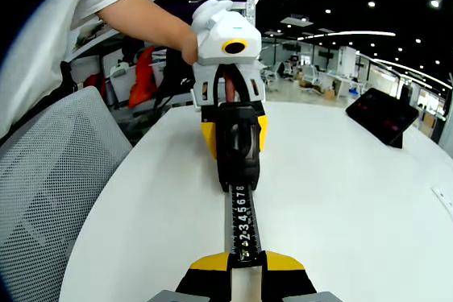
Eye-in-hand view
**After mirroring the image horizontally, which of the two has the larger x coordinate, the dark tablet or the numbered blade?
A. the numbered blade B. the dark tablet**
A

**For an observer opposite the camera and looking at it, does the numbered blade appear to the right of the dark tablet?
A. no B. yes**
B

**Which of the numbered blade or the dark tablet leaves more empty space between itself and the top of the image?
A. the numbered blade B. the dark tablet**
A

